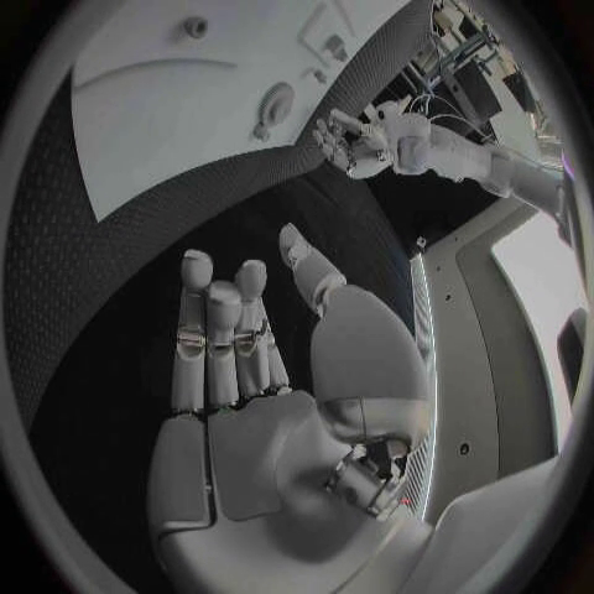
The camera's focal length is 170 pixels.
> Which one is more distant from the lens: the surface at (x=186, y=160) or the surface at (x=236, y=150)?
the surface at (x=236, y=150)
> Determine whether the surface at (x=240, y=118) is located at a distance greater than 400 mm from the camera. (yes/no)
no
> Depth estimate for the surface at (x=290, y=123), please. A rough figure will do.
251 mm
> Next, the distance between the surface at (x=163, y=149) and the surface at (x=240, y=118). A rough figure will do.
103 mm
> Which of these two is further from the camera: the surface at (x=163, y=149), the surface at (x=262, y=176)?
the surface at (x=262, y=176)
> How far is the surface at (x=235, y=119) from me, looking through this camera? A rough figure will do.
157 mm
